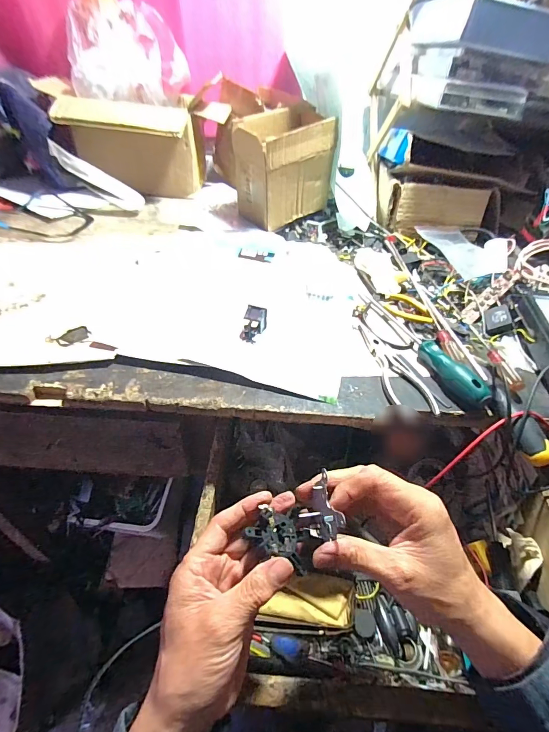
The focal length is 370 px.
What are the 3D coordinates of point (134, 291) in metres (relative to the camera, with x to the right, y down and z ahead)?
(-0.190, -0.102, 0.498)

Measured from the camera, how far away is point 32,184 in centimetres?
71.1

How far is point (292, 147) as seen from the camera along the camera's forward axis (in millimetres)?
554

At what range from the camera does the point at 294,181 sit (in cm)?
59.7

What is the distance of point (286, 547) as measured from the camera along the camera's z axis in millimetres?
291

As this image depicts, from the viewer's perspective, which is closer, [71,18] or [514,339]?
[514,339]

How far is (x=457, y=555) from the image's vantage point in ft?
0.846

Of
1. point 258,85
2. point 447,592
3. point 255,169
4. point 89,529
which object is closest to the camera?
point 447,592

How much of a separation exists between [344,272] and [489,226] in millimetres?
267

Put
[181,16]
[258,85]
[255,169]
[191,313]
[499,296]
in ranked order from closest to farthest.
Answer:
[191,313] < [499,296] < [255,169] < [181,16] < [258,85]

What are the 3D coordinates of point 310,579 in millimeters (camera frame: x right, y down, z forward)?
(41, 242, 416)

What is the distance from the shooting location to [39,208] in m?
0.608

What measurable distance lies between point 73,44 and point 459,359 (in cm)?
78.6

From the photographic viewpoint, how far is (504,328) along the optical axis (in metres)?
0.481

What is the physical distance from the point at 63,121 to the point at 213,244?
0.999ft

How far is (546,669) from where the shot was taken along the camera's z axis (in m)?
0.241

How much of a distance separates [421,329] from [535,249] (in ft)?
0.850

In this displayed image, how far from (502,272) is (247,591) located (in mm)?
534

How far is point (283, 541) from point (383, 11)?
86.4 cm

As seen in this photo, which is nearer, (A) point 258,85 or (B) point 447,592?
(B) point 447,592

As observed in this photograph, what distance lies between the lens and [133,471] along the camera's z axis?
0.517 m

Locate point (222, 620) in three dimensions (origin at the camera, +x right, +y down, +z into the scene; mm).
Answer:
(-35, 172, 249)

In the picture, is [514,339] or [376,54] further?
[376,54]
